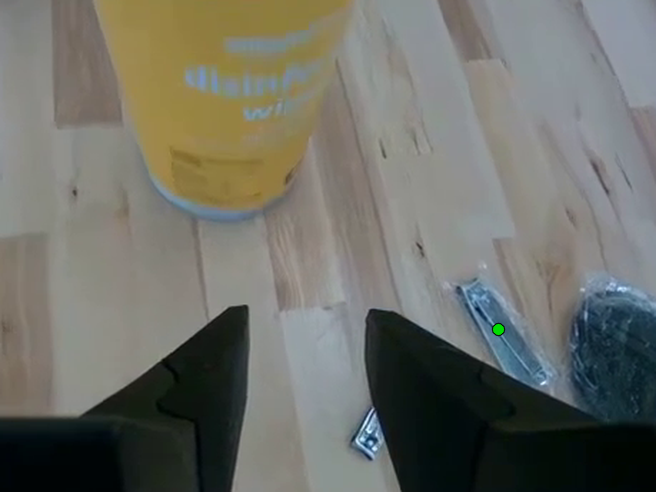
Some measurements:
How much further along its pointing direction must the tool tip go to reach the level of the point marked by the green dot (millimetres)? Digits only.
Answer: 163
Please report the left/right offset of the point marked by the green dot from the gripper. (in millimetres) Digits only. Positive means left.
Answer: -139
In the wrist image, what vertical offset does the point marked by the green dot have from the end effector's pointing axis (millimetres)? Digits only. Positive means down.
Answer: 101
